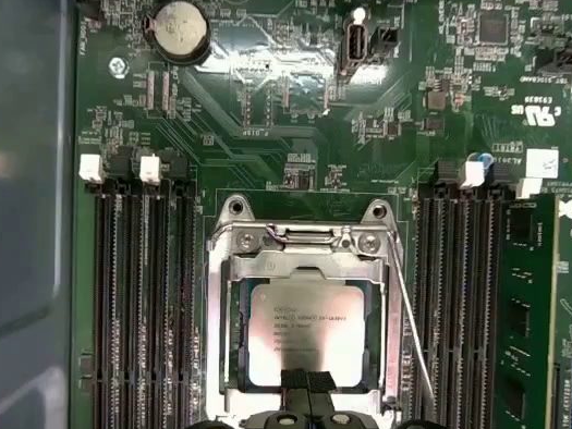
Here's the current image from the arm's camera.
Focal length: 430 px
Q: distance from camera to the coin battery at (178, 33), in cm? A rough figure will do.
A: 16
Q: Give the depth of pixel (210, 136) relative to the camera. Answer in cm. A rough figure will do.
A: 17
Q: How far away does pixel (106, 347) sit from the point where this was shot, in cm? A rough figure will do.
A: 16
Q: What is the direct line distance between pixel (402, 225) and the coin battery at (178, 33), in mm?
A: 113
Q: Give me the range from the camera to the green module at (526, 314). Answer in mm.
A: 152
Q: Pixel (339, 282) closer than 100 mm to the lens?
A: no
